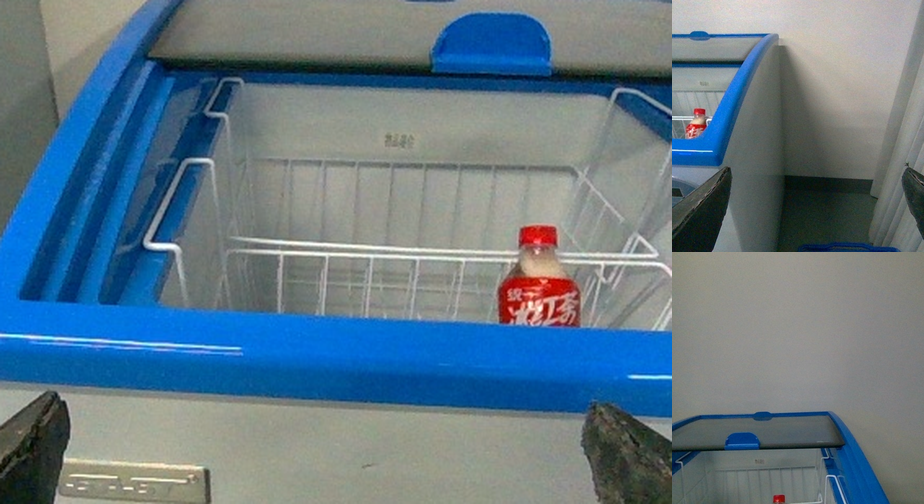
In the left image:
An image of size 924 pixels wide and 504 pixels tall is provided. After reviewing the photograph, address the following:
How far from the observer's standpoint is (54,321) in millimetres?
249

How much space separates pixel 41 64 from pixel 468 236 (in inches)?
22.72

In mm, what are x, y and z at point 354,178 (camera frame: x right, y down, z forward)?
(21, -88, 803)

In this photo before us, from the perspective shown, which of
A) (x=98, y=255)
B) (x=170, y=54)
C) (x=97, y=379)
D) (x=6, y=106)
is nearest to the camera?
(x=97, y=379)

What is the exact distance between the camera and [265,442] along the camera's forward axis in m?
0.269

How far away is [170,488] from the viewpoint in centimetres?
28.1

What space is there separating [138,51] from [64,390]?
287 millimetres

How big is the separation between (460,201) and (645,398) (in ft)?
1.892

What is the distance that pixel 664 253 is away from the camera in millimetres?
623

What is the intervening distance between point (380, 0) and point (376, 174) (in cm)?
20.4

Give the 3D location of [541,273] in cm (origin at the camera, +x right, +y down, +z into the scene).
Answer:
(14.4, 1.6, 47.6)

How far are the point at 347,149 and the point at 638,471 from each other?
0.707 metres

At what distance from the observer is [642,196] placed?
2.213 ft

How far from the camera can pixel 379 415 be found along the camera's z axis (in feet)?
0.862

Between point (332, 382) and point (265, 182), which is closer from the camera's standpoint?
point (332, 382)

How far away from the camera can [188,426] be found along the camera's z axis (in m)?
0.265

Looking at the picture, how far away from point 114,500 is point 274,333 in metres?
0.117

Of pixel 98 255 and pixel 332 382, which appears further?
pixel 98 255

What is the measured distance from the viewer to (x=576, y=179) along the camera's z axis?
2.640ft

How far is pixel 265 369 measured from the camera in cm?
24.6

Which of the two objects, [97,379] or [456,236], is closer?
[97,379]

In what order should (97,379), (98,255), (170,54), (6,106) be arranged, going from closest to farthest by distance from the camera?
(97,379) → (98,255) → (170,54) → (6,106)

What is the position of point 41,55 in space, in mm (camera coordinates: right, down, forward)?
(-365, -243, 784)
